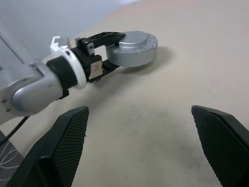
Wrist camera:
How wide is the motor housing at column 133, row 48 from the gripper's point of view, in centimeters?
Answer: 8.7 cm.
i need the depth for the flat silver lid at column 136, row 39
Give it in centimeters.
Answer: 25.4 cm.
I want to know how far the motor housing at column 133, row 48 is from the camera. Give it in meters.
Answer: 0.246 m.
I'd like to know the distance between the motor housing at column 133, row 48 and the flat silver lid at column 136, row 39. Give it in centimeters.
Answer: 2.0 cm.
